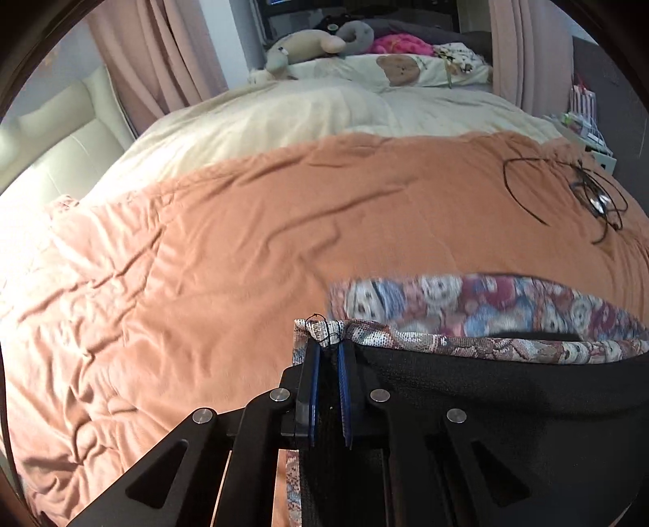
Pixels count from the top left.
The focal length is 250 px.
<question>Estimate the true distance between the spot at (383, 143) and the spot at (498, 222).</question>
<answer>254mm</answer>
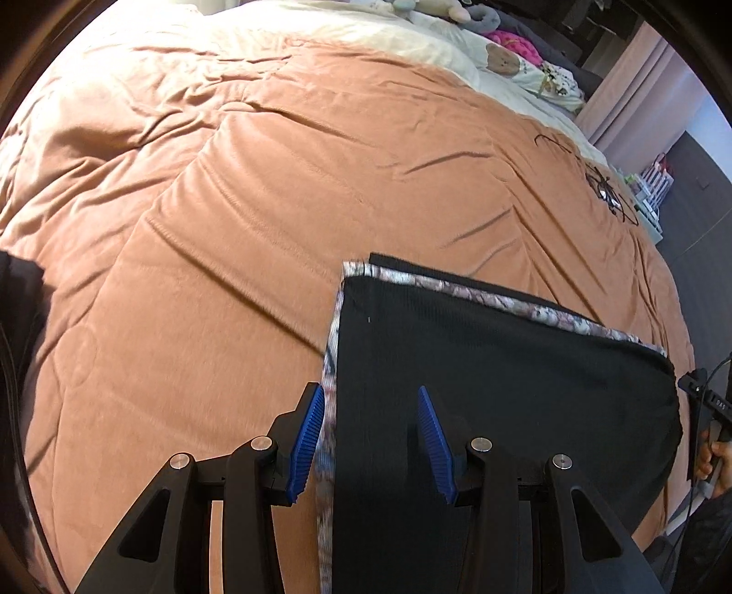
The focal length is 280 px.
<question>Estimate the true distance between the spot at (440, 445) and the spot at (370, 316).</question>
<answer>111mm</answer>
